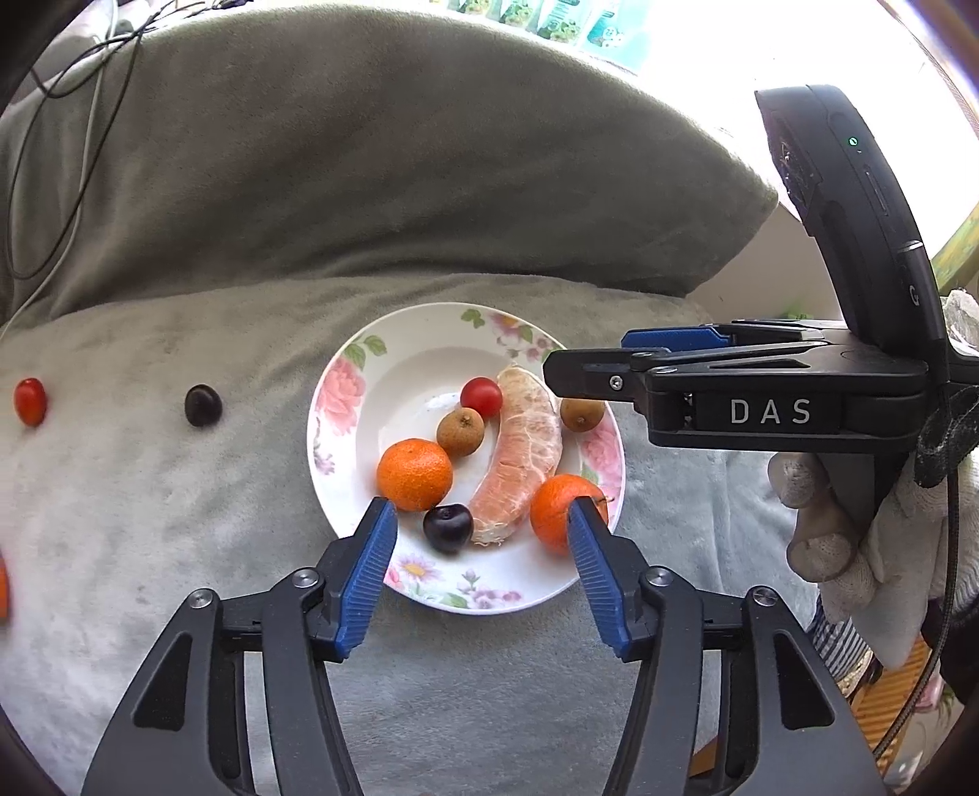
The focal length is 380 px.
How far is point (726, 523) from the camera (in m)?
0.252
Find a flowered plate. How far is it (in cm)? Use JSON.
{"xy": [399, 374], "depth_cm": 21.5}
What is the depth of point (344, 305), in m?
0.238
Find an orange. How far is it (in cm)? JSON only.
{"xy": [413, 468], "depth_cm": 16.8}
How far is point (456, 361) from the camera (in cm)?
23.4
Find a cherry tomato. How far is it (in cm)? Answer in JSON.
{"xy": [481, 394], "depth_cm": 21.7}
